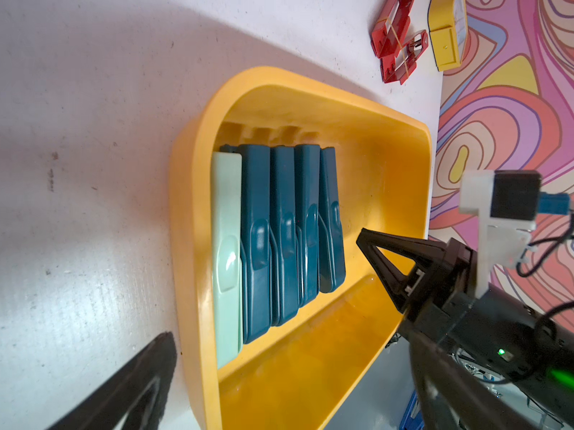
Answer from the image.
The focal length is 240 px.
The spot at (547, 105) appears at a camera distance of 20.2 in.
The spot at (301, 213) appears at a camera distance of 8.0 in.
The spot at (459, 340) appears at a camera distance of 7.9 in.
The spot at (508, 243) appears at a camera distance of 7.2 in.
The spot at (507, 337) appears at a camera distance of 7.2 in.
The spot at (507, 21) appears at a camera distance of 21.1 in.
